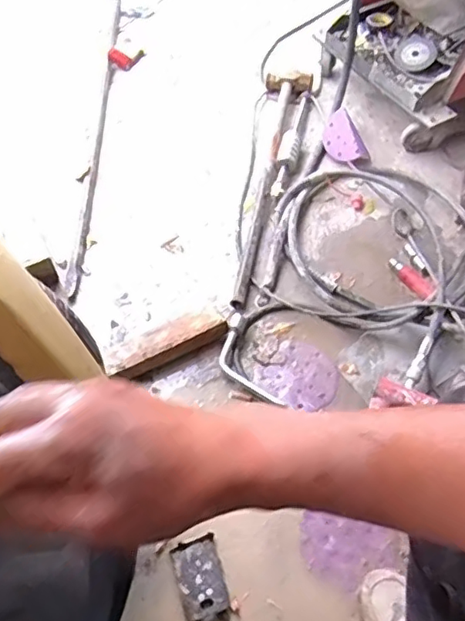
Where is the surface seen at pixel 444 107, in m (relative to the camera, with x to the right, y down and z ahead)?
(0.481, -0.460, 1.311)

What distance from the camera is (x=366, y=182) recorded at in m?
1.299

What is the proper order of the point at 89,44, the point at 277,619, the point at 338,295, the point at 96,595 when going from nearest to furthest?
the point at 96,595 < the point at 277,619 < the point at 338,295 < the point at 89,44

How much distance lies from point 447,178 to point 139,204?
68.7 cm

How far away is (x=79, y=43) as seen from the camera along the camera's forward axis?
1.802 m

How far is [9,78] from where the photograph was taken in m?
1.776

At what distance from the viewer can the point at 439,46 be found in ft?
4.527

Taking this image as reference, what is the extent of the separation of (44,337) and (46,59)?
1608 millimetres

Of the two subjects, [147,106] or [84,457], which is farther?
[147,106]

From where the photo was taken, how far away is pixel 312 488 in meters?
0.313

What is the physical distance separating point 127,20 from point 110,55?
0.211m

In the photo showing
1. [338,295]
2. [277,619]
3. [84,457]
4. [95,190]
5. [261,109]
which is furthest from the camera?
[261,109]

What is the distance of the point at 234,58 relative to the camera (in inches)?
64.56

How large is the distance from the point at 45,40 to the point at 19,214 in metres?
0.929

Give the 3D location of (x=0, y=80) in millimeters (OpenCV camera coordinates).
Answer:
(-706, -700, 1790)

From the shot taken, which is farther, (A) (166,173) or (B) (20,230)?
(A) (166,173)

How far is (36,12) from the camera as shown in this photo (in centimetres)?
203.5

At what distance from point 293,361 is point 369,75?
0.760m

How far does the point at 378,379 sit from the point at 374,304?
0.524 feet

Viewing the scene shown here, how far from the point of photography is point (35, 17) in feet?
6.589

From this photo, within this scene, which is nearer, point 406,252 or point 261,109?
point 406,252

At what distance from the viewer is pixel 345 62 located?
56.81 inches

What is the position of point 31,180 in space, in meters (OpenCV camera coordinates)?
(-0.480, -0.312, 1.408)
